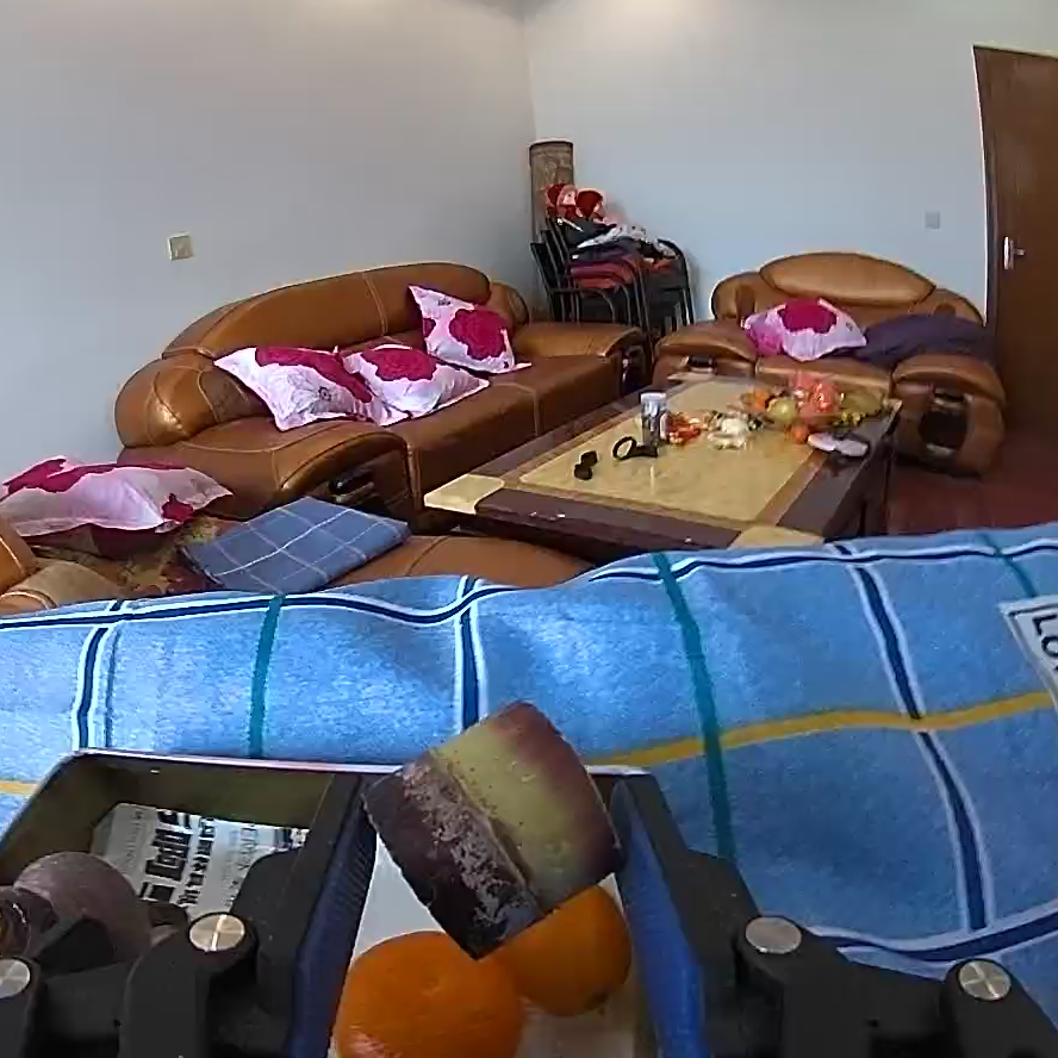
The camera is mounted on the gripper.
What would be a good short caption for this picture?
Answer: Gripper holding a chunk in a living room
7 cm wide hole, the cut purple-and-green chunk at <492, 833> pass or not
Reply YES or NO.
Answer: YES
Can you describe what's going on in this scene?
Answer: A black gripper with blue pads is holding a purple and yellow-green chunk above two oranges, next to a blue checked cloth. Behind it is a living room with brown leather sofas, pink and white floral pillows and a low table covered with assorted items. Stacked chairs stand in the far corner, and there's a brown door on the right.
Which of these is closer to the viewer: the cut purple-and-green chunk at <492, 833> or the oranges at <429, 1018>?
Answer: cut purple-and-green chunk
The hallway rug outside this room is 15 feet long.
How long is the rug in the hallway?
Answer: The hallway rug is 15 feet long.
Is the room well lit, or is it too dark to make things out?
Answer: The room is well lit, and the furniture and objects are easy to make out.
Tell me the distance between the oranges at <429, 1018> and the cut purple-and-green chunk at <492, 833>. [cm] No need to be exact. Leave out the unit.
Answer: 7
